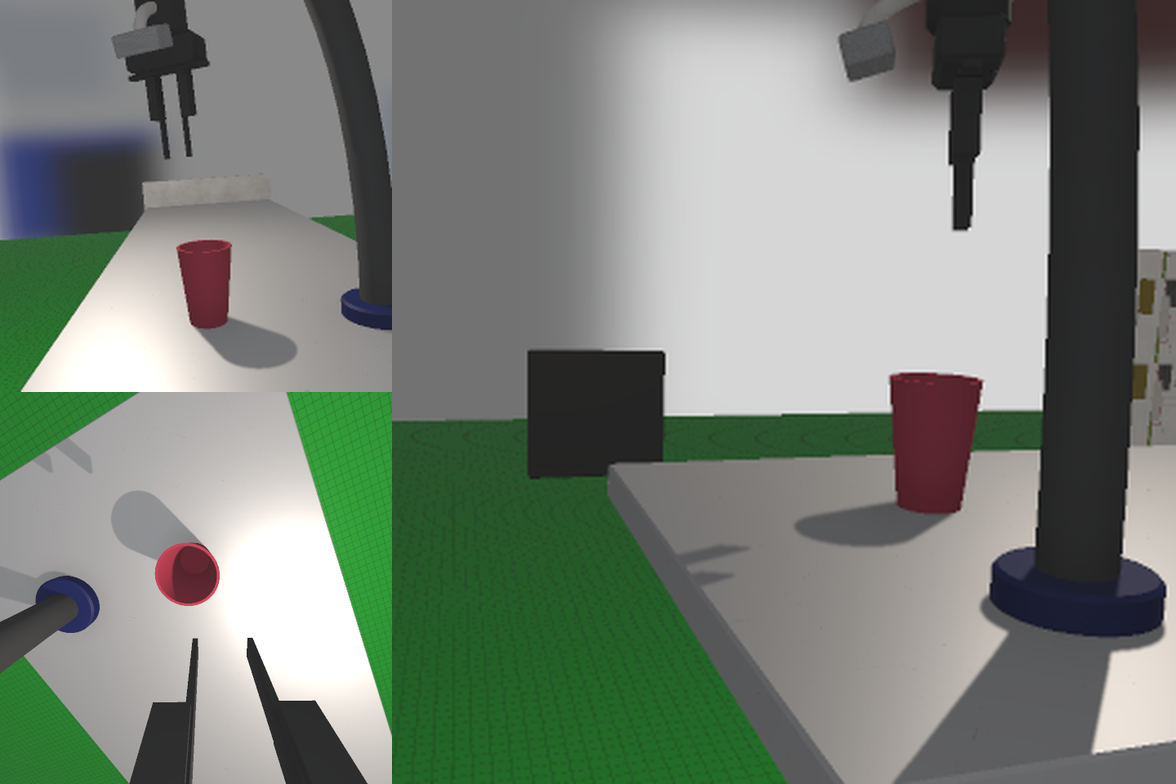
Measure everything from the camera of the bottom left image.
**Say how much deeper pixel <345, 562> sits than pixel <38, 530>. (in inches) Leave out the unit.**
24.5

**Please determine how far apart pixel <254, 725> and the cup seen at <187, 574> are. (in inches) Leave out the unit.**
12.6

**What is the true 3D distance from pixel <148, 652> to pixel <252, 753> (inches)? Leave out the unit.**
11.7

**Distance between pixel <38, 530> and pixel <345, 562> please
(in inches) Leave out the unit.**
43.3

